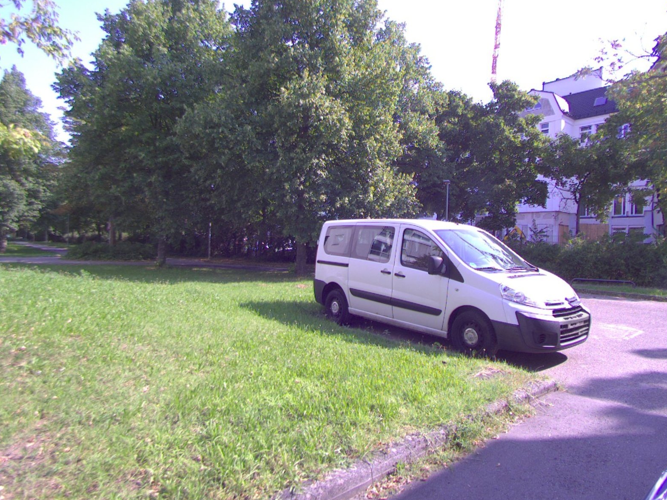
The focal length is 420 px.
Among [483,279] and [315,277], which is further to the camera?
[315,277]

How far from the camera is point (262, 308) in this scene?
773 cm

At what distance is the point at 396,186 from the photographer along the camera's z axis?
48.0ft

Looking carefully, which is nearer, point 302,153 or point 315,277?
point 315,277

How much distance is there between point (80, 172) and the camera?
17817mm

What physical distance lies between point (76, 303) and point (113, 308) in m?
0.60

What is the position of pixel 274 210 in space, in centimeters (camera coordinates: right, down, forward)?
(-220, -143, 1600)

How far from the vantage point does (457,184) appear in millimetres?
23957

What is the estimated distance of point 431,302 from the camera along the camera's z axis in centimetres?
603

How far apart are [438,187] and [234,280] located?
1206 centimetres

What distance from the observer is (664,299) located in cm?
1146

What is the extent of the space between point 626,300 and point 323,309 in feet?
28.5

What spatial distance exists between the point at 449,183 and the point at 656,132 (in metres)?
10.2

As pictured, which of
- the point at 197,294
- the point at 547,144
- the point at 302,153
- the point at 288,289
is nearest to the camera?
the point at 197,294

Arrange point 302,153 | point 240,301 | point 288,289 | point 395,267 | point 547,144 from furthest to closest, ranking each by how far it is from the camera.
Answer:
point 547,144 > point 302,153 > point 288,289 > point 240,301 > point 395,267

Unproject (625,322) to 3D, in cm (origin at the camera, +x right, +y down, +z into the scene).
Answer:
(576, 139, 810)

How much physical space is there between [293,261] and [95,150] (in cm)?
954

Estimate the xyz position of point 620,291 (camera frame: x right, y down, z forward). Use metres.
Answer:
(8.94, 1.23, 12.76)

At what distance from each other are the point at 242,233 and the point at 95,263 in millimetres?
15747

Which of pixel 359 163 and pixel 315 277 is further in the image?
pixel 359 163

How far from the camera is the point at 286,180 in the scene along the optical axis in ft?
45.1

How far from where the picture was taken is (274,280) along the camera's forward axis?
14.1 m

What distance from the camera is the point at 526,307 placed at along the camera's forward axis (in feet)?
16.6
